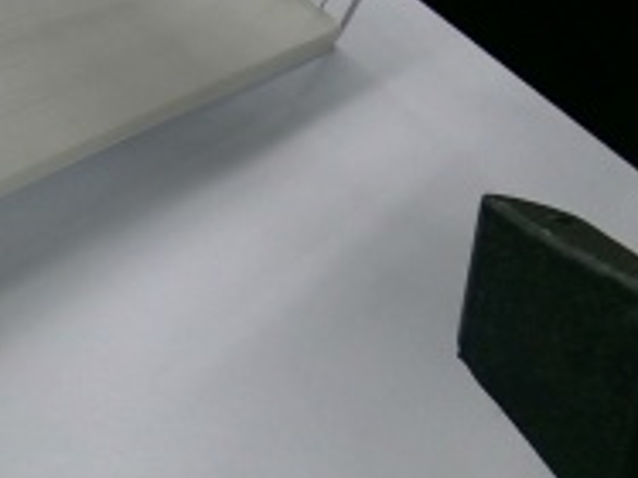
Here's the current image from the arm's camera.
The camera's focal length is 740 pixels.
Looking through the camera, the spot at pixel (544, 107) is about 52.7cm away.
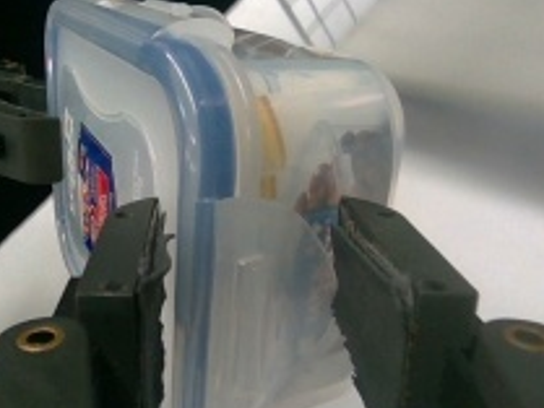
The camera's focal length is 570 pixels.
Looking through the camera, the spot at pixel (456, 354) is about 7.7cm away.
